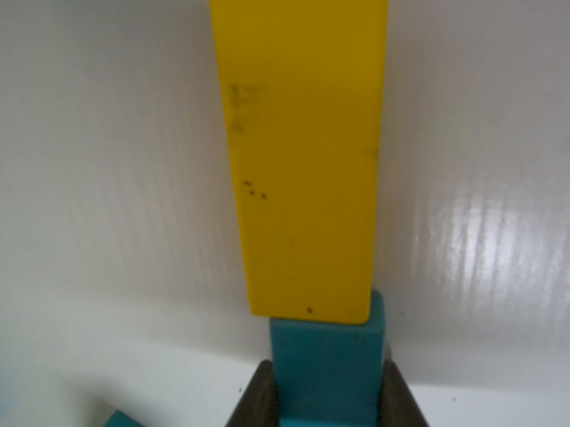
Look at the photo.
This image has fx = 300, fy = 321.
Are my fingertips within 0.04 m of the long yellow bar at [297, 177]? No.
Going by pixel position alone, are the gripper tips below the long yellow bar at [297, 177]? Yes.
